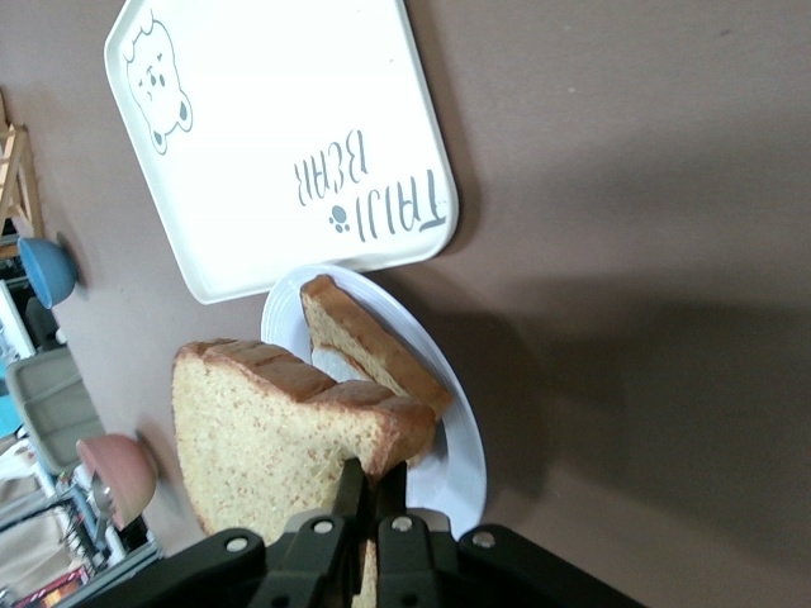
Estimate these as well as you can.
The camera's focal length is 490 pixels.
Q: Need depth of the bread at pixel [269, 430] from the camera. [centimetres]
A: about 18.3 cm
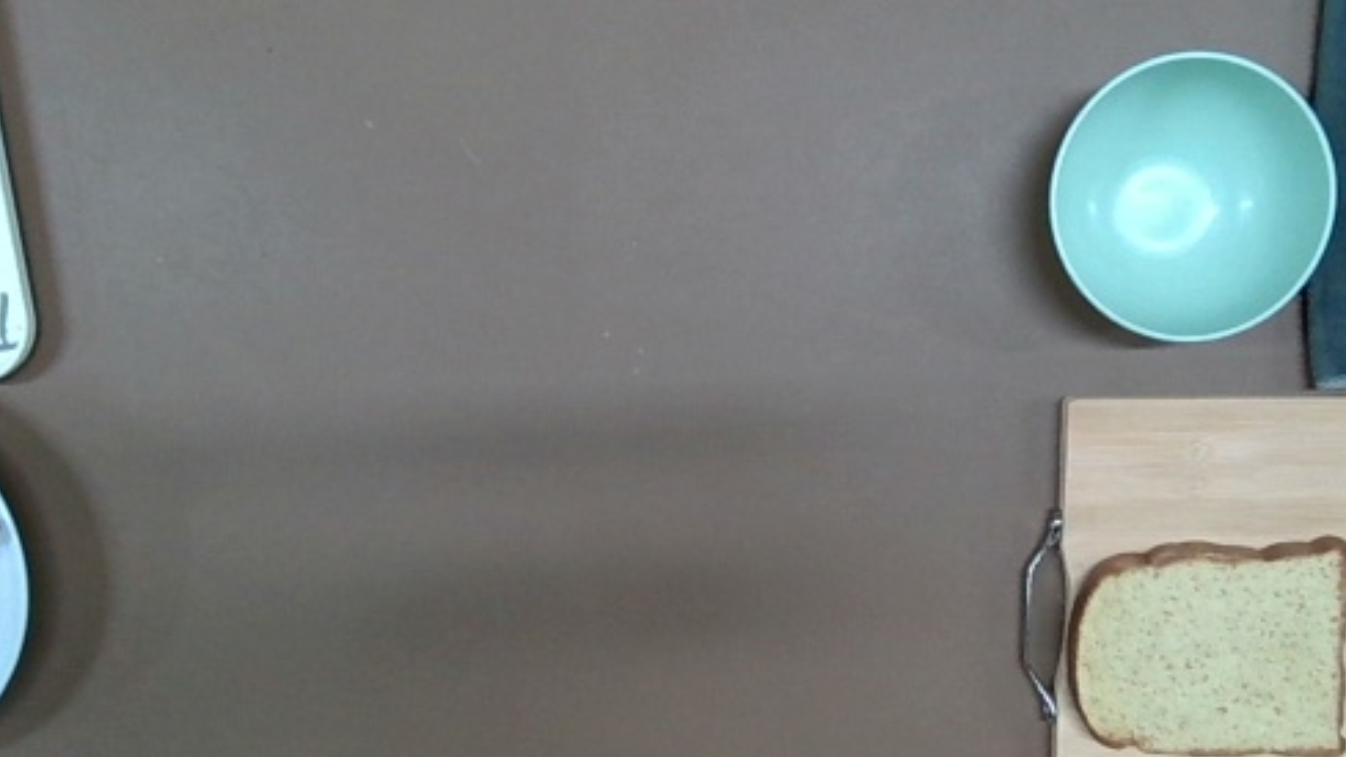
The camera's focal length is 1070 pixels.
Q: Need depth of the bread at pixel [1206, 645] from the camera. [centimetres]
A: about 55.9 cm
